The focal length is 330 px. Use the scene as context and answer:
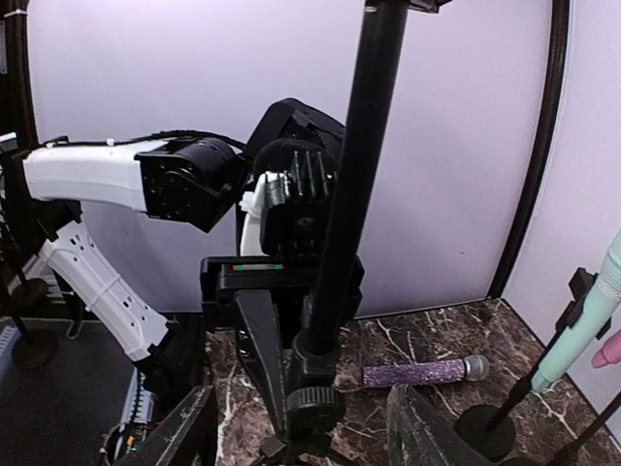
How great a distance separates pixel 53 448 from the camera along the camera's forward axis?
1.115 ft

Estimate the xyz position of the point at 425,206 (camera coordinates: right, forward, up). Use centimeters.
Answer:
(24.7, 62.9, 5.5)

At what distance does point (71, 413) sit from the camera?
1.325 feet

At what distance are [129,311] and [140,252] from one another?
24.1 cm

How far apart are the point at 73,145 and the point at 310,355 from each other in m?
0.318

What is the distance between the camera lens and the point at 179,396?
43.3 cm

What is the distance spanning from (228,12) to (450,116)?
424 millimetres

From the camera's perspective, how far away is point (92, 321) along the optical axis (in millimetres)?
598

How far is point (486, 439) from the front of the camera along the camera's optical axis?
395mm

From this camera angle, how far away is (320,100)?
503 mm

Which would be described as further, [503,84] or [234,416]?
[503,84]

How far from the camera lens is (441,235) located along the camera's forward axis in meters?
0.670

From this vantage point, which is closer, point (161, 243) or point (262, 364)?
point (262, 364)

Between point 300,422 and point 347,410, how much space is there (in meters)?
0.432

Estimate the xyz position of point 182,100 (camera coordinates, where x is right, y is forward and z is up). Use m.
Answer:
(-0.184, 0.466, 0.207)

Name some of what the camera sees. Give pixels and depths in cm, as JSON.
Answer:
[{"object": "pole", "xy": [354, 175], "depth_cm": 8.1}, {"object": "microphone", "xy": [422, 371], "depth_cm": 50.8}]

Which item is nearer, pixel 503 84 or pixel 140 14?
pixel 140 14

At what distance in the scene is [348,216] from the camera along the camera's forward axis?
3.42 inches
